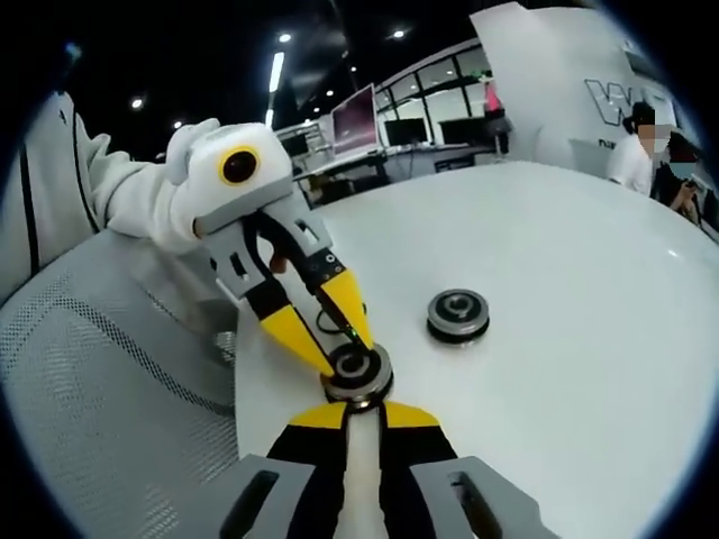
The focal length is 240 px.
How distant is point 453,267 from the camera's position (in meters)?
0.219

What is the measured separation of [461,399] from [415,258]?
0.167m

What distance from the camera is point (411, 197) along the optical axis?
19.40 inches

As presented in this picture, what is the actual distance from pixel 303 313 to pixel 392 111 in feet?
16.179

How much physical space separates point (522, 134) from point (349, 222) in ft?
7.339

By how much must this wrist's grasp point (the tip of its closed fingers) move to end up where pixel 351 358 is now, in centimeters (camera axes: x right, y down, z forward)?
(-1.1, -2.0, 0.6)

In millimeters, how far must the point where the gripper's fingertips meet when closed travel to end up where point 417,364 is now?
36

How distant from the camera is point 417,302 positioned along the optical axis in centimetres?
19.0

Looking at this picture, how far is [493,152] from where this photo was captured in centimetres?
185.4

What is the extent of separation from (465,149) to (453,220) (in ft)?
6.782

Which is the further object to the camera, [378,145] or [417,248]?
[378,145]

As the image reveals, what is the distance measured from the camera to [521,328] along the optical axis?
0.136m

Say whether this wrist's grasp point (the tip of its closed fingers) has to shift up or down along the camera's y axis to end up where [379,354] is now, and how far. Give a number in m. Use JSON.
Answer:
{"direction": "up", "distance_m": 0.023}

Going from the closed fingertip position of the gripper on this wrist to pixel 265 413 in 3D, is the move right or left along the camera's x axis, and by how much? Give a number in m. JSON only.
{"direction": "left", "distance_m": 0.067}

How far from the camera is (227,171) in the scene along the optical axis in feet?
0.353

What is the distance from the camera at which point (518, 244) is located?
0.743 feet

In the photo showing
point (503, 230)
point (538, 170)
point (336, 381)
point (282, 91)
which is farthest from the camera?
point (282, 91)

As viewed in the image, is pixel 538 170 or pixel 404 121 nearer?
pixel 538 170

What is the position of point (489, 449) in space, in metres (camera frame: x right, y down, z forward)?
(0.061, 0.079, 0.082)

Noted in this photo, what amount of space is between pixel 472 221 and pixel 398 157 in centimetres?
223.7

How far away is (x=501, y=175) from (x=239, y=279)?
731mm

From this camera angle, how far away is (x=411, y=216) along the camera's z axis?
0.377 metres

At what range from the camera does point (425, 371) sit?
0.134 m

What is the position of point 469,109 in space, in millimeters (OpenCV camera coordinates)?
(1531, -2540, 2454)

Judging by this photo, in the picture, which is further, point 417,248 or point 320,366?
point 417,248

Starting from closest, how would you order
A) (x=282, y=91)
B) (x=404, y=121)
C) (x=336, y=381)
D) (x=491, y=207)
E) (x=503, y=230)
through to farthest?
1. (x=336, y=381)
2. (x=503, y=230)
3. (x=491, y=207)
4. (x=404, y=121)
5. (x=282, y=91)

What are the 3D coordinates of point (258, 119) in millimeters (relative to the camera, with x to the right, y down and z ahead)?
(-1972, -3174, 3386)
